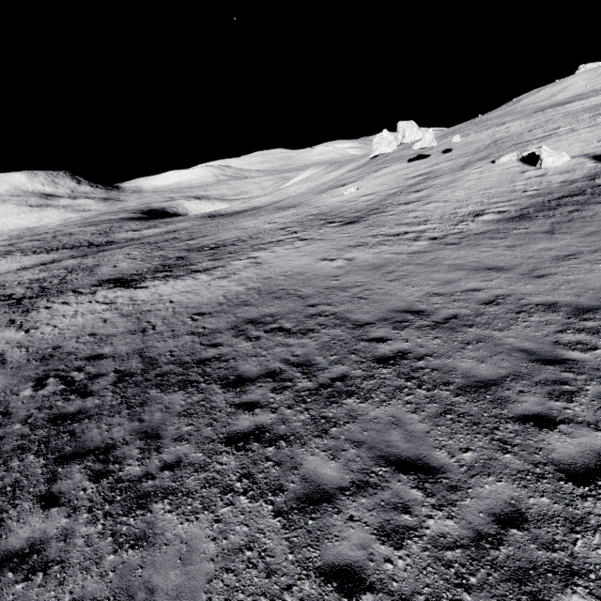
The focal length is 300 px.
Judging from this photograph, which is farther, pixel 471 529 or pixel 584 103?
pixel 584 103

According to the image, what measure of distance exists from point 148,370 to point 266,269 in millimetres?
10713

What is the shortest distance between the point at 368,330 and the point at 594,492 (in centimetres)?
595

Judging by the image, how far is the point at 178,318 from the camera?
14367 millimetres

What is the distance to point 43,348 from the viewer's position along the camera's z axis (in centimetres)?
1395

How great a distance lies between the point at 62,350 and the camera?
43.8ft

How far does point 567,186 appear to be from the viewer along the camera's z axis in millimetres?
17500

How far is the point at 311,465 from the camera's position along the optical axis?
17.9 feet

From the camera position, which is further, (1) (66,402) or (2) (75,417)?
(1) (66,402)

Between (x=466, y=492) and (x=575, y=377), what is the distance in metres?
3.57

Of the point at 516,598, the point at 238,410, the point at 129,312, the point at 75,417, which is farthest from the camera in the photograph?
the point at 129,312

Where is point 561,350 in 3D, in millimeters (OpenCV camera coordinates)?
(5793, 1117, 6680)

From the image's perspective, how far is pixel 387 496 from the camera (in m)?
4.65

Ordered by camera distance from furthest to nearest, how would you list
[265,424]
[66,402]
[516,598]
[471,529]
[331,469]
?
[66,402]
[265,424]
[331,469]
[471,529]
[516,598]

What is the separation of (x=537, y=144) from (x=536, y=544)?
34.4m

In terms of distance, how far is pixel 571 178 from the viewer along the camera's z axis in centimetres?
1819

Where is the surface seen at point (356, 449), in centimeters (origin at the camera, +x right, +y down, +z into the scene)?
(103, 276, 556)

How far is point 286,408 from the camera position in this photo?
6.99 meters

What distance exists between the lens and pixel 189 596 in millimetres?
3955

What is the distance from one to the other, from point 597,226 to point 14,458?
20.6 meters

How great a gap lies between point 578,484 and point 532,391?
194 centimetres

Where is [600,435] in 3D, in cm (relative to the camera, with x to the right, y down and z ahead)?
(474, 213, 475)

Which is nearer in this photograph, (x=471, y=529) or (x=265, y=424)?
(x=471, y=529)
